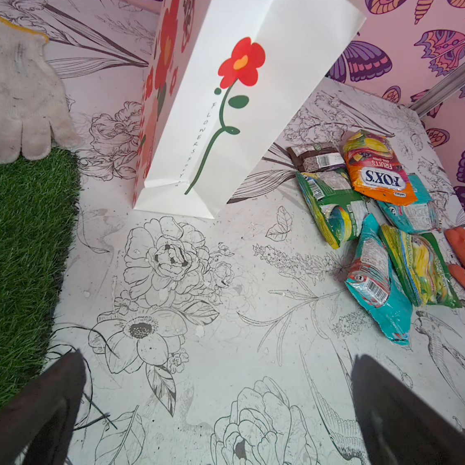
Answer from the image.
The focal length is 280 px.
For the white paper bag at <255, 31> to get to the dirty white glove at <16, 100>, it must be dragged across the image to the left.
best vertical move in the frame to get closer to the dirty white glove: up
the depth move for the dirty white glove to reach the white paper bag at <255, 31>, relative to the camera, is closer
